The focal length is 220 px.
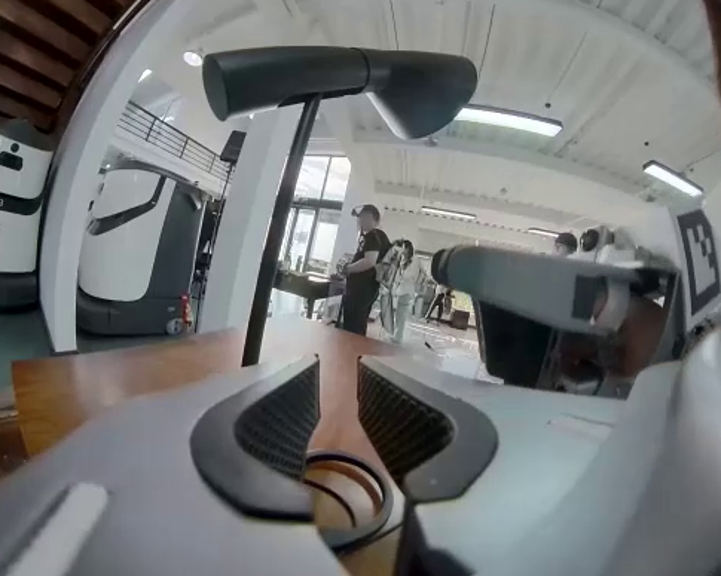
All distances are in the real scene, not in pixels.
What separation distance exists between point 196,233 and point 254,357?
1.547 metres

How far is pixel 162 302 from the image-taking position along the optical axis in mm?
1110

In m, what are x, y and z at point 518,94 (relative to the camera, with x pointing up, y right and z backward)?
(1.754, 1.583, -1.436)

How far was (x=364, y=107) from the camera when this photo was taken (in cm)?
212.2

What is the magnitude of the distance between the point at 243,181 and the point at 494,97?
244.9 cm

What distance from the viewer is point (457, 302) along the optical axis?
581.1 centimetres

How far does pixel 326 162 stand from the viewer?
6408mm

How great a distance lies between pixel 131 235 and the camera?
33.30 inches

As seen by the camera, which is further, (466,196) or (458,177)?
(466,196)

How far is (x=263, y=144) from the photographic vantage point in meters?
1.114

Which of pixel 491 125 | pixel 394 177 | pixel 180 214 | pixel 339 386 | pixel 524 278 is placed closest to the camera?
pixel 524 278

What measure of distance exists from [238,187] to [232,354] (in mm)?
1080

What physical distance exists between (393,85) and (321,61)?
0.087 metres

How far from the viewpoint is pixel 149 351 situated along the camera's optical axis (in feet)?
1.274

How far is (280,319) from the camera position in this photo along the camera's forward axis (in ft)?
3.124

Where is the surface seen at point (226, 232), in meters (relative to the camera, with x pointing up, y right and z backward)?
(0.318, -0.805, -1.179)

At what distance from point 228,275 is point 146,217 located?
596 mm

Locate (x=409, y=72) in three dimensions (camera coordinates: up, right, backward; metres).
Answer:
(0.209, 0.055, -0.159)

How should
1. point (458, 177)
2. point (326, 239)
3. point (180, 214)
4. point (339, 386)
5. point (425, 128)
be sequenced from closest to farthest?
point (425, 128)
point (339, 386)
point (180, 214)
point (458, 177)
point (326, 239)

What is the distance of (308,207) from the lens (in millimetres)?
6605

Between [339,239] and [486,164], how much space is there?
4080mm

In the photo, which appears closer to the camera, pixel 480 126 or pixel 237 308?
pixel 237 308

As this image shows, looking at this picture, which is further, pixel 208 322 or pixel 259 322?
pixel 208 322
